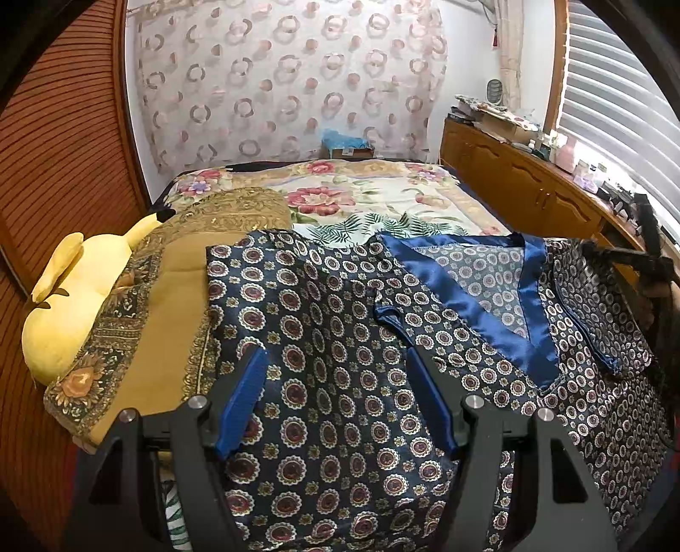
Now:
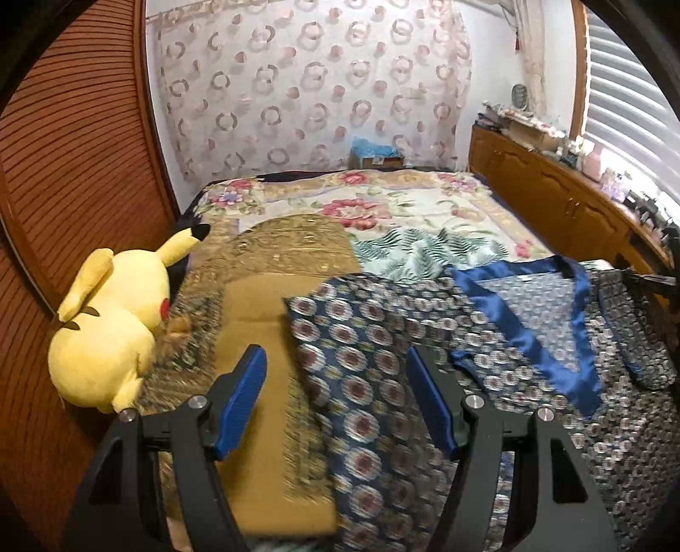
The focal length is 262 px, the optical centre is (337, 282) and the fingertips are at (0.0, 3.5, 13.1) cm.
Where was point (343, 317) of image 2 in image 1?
[256, 262]
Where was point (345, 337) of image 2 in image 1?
[254, 277]
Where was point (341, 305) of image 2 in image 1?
[257, 251]
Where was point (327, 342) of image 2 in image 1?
[236, 280]
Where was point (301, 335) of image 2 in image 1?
[214, 273]
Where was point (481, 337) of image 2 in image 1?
[412, 298]
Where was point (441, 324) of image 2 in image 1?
[368, 284]
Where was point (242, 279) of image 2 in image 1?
[180, 238]
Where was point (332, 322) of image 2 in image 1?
[246, 265]
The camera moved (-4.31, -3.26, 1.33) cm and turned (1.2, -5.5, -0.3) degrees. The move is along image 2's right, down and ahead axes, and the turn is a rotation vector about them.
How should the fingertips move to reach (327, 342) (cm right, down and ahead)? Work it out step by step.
In image 1: (236, 280)
Lens distortion: too large to triangulate
Depth ≈ 14.5 cm
Right of the camera = (x - centre x) * depth / focal length = (327 - 337) * 14.5 / 262 = -0.6 cm
Down from the camera = (y - centre y) * depth / focal length = (342 - 282) * 14.5 / 262 = 3.3 cm
Offset = (right, down, depth) - fingertips = (-0.6, 3.3, 14.5) - (0.0, 3.5, 13.1) = (-0.6, -0.2, 1.4) cm
Between the fingers? maybe
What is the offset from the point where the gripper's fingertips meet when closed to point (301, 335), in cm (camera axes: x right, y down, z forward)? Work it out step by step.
In image 1: (214, 273)
Lens distortion: too large to triangulate
Depth ≈ 14.5 cm
Right of the camera = (x - centre x) * depth / focal length = (301 - 337) * 14.5 / 262 = -2.0 cm
Down from the camera = (y - centre y) * depth / focal length = (335 - 282) * 14.5 / 262 = 2.9 cm
Offset = (right, down, depth) - fingertips = (-2.0, 2.9, 14.5) - (0.0, 3.5, 13.1) = (-2.0, -0.6, 1.4) cm
Between the fingers? no
